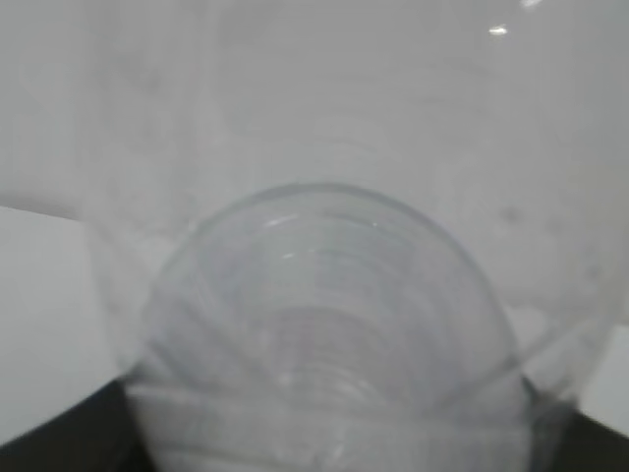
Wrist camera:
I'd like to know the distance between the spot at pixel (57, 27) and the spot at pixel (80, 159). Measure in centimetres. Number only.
10.1
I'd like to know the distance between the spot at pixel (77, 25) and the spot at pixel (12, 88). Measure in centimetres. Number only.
8.0
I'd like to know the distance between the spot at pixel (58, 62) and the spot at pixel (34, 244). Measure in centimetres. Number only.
14.7
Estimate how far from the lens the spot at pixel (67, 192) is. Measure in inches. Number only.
16.0
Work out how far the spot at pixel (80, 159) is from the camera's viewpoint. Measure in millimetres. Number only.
383
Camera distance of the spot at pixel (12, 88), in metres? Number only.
0.358
